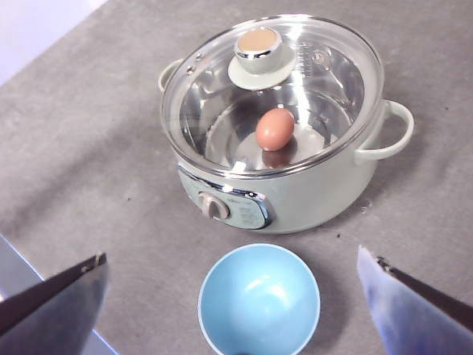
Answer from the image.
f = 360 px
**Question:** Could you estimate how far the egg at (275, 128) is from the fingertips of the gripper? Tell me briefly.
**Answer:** The distance separating the egg at (275, 128) from the fingertips is 315 millimetres.

